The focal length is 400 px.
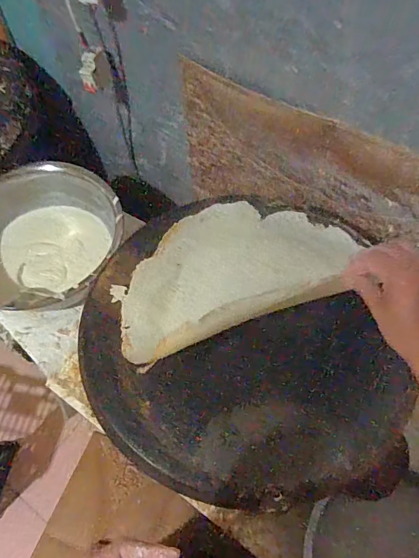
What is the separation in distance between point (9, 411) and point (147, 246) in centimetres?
108.8

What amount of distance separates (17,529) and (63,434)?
32.5 centimetres

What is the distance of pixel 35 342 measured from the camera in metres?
0.953

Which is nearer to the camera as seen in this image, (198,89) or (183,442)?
(183,442)

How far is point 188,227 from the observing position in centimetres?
72.6

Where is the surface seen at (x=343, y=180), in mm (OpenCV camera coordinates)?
(259, -187, 819)

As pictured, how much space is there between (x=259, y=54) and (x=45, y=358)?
76.8 cm

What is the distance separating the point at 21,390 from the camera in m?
1.444

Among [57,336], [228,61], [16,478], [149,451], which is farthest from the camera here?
[16,478]

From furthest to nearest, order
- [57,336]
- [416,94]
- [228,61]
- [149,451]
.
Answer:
[57,336]
[228,61]
[416,94]
[149,451]

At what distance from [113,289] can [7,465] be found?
0.995 m

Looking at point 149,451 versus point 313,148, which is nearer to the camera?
point 149,451

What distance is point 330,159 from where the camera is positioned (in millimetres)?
807

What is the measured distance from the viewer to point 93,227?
1.072 metres

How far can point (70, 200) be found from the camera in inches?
42.70

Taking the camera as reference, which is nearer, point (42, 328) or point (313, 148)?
point (313, 148)

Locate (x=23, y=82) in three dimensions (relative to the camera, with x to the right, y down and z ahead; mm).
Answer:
(-491, -509, 1121)

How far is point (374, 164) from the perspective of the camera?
75.1 cm

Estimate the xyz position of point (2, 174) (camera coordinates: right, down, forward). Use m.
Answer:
(-0.524, -0.257, 1.042)

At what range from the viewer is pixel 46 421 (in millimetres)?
1389

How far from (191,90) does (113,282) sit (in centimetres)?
46.7

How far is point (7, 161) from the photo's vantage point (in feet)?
3.432

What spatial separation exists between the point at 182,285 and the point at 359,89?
41.6 centimetres
